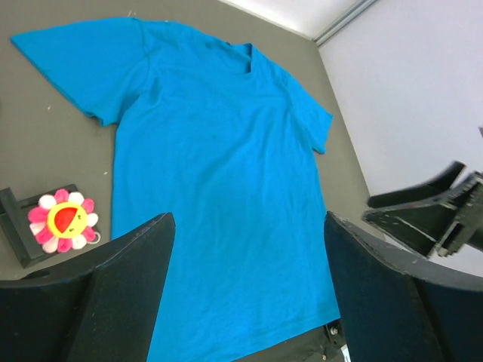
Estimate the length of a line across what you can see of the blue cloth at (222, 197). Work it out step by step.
True span ≈ 58.1 cm
Endpoints: (147, 21), (283, 340)
Apparent span = √((283 − 147)² + (340 − 21)²) = 347 px
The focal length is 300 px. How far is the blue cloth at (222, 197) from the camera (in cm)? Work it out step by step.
Distance from the camera = focal length × true span ÷ apparent span = 300 × 58.1 ÷ 347 = 50.2 cm
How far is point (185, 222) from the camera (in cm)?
44.0
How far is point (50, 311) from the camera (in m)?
0.058
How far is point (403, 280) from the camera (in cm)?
7.1
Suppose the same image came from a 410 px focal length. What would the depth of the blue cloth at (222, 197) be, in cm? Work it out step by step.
Distance from the camera = focal length × true span ÷ apparent span = 410 × 58.1 ÷ 347 = 68.6 cm
